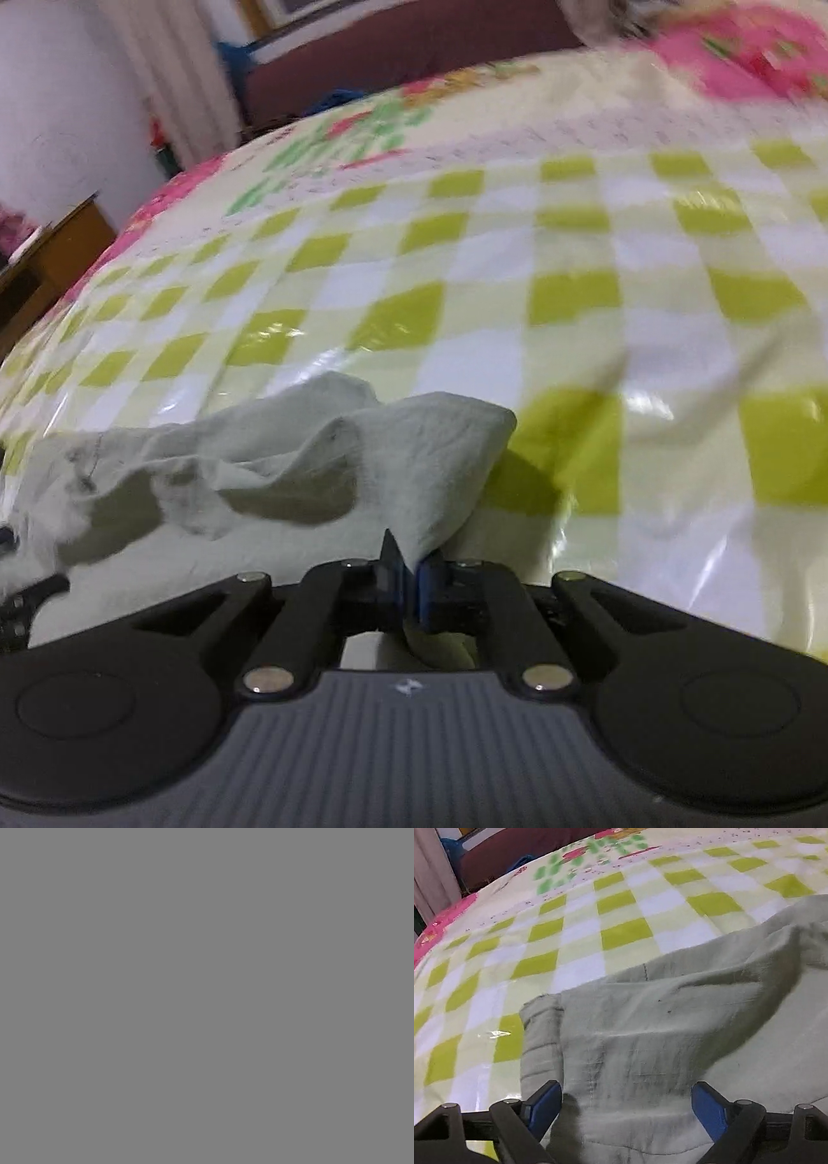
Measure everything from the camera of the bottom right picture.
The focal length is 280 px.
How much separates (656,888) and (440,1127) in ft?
1.28

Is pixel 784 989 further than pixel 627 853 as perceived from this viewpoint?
No

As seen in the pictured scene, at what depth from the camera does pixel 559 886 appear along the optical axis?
1.926 feet

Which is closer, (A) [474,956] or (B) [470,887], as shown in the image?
(A) [474,956]

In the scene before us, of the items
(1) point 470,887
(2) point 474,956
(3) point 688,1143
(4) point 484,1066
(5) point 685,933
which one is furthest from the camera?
(1) point 470,887

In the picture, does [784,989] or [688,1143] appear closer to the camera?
[688,1143]

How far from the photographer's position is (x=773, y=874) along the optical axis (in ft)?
1.08

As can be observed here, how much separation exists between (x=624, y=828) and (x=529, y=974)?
906mm

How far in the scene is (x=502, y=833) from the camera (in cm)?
179.9

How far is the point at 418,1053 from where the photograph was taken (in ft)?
0.95

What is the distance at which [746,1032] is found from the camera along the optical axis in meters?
0.14

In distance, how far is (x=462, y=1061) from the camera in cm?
23.8

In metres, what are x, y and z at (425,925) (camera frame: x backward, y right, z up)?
(-1.938, -1.655, 0.632)

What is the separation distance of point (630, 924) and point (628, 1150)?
261 millimetres

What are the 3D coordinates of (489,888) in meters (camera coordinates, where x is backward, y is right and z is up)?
(-1.026, -0.539, 0.457)

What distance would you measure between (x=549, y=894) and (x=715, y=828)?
44.1 cm

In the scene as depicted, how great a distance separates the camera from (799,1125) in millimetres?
67

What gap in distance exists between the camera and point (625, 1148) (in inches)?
4.75

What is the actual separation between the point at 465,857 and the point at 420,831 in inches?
19.78

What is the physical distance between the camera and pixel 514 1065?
8.31 inches

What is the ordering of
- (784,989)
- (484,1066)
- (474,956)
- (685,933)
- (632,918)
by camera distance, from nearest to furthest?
(784,989)
(484,1066)
(685,933)
(632,918)
(474,956)

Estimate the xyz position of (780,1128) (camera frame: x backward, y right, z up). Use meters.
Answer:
(-0.077, 0.054, -0.044)

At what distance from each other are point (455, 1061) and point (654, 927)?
0.827 feet
